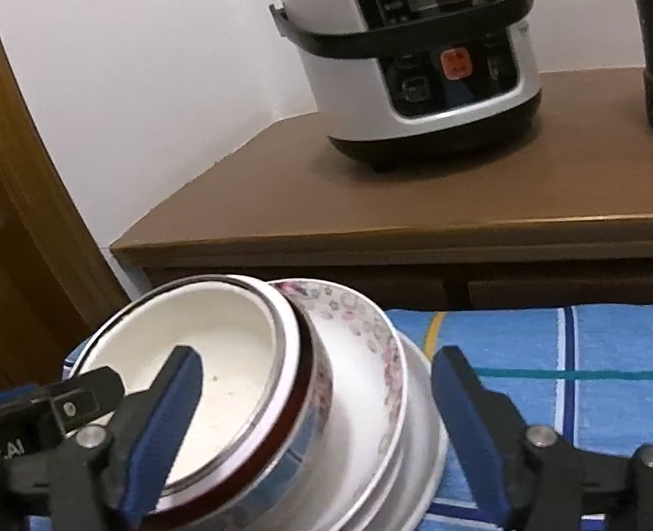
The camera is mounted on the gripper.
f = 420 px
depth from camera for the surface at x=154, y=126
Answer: 0.487 m
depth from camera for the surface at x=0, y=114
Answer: 0.301 m
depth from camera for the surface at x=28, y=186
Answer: 0.339 m
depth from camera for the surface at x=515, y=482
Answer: 0.064 m
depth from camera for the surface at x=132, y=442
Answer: 0.074 m
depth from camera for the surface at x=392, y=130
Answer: 0.295 m
